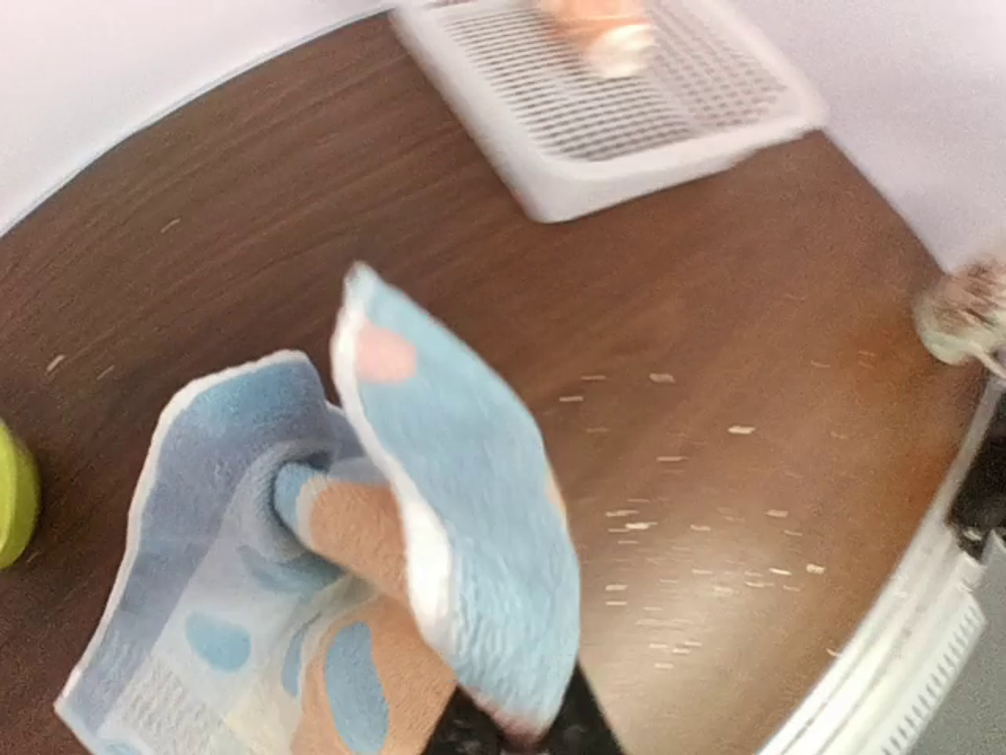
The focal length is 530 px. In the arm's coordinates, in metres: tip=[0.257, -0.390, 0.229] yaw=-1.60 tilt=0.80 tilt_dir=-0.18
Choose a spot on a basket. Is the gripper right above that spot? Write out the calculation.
Basket: pixel (577, 142)
Spot straight below the gripper: (466, 612)
Gap right in the picture ≈ 0.077 m
Gap up in the picture ≈ 0.355 m
Picture right, in the arm's axes = (cos(yaw), sin(yaw)) = (cos(-1.60), sin(-1.60)) = (-0.029, -1.000)
Picture up, in the arm's axes = (-sin(yaw), cos(yaw)) = (1.000, -0.029)
Move = gap right · picture right + gap up · picture up = 0.077 · (-0.029, -1.000) + 0.355 · (1.000, -0.029) = (0.353, -0.087) m
New position = tip + move = (0.257, -0.390) + (0.353, -0.087) = (0.610, -0.477) m
Length of the move = √(0.353² + (-0.087)²) = 0.364 m
Lined up (within 0.02 m)? 0.364 ≥ 0.02, so no
